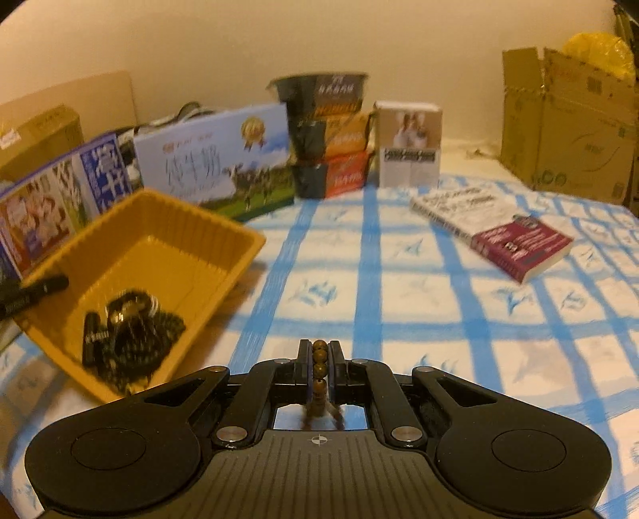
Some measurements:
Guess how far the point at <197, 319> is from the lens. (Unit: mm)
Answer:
About 267 mm.
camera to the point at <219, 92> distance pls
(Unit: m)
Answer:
About 1.117 m.
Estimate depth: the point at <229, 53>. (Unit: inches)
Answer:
About 39.2 in.
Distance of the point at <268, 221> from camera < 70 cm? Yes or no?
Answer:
Yes.
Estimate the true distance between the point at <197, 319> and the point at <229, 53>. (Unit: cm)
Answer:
About 128.2 cm.
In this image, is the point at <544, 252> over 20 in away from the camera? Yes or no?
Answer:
No.
